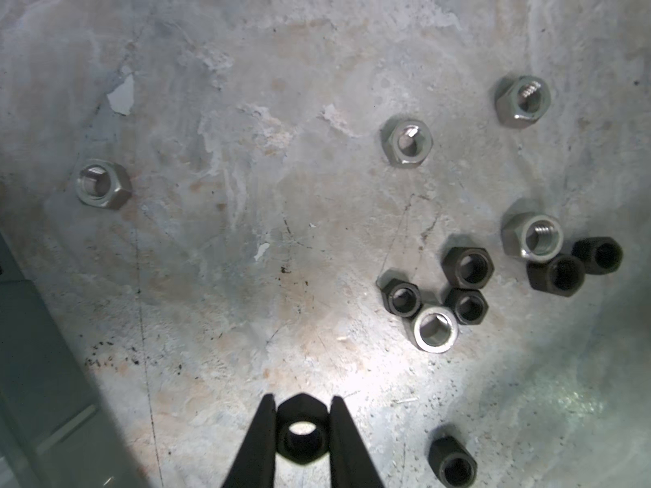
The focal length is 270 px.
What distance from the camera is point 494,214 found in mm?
165

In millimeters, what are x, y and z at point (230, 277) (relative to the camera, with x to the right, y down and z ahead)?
(-55, 18, 152)

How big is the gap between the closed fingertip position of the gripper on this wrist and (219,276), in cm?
8.6

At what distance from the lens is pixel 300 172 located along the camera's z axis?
155 millimetres

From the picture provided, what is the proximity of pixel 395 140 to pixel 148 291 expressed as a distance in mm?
157

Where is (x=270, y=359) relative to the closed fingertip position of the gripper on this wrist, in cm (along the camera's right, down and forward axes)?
(-2.2, 1.0, 6.2)

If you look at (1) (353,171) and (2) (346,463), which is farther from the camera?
(1) (353,171)

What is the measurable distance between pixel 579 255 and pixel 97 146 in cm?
27.4

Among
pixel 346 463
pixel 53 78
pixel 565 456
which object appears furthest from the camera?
pixel 565 456

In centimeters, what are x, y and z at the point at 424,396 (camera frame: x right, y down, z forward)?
(5.6, 8.2, 16.3)

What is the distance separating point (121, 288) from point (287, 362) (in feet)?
0.34

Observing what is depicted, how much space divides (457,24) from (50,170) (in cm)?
24.0

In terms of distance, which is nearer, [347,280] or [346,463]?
[346,463]

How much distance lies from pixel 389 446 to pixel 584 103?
21.1 centimetres

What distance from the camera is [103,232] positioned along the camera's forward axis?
5.71 inches

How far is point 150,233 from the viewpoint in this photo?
147 mm

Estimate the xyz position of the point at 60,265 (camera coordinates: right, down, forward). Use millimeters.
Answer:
(-153, 12, 143)

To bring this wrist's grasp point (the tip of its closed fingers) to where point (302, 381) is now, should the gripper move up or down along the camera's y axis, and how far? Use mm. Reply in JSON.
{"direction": "down", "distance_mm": 22}

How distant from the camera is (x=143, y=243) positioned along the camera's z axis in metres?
0.15

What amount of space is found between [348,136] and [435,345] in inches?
4.59

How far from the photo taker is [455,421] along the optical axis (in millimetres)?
165

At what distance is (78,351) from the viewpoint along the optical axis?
14.4cm

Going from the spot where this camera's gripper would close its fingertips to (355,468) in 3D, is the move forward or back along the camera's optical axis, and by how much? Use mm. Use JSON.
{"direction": "back", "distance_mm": 31}

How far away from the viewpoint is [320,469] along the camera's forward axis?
0.520ft

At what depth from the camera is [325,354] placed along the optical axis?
0.16 metres

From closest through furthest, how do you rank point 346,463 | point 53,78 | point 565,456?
point 346,463
point 53,78
point 565,456

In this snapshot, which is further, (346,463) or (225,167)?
(225,167)
